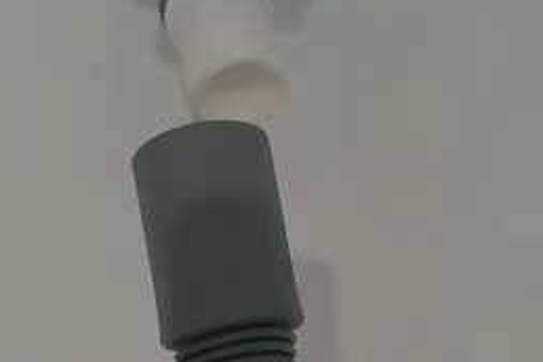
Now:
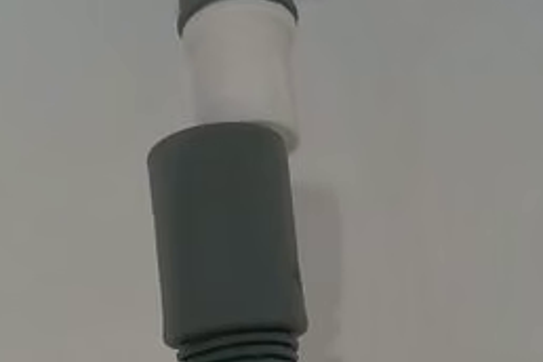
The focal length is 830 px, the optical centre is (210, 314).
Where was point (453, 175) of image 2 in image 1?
[428, 186]
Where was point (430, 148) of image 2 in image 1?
[405, 161]
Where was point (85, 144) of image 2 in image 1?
[78, 160]
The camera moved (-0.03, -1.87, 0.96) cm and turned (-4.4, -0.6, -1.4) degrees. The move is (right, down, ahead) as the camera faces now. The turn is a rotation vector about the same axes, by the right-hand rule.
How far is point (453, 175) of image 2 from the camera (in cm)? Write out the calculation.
Same point in image 1: (428, 186)
Lens distortion: small
With the camera's turn undone = (428, 186) rotated by (4.4, 0.6, 1.4) degrees = (445, 125)
Shift in y = 125 - 175 = -50 px
Pixels from centre = 125 - 314 = -189 px
Depth = (focal length × move down - pixels from centre × move ahead) / shift = (830 × (-1.87) - (-189) × 0.96) / (-50) = (-1552.1 - (-181.44)) / (-50) = -1370.66 / (-50) = 27.4 cm
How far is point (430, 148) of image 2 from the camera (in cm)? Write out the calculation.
Same point in image 1: (405, 161)
Lens distortion: small
With the camera's turn undone = (405, 161) rotated by (4.4, 0.6, 1.4) degrees = (422, 99)
Shift in y = 99 - 148 = -49 px
Pixels from centre = 99 - 314 = -215 px
Depth = (focal length × move down - pixels from centre × move ahead) / shift = (830 × (-1.87) - (-215) × 0.96) / (-49) = (-1552.1 - (-206.4)) / (-49) = -1345.7 / (-49) = 27.5 cm
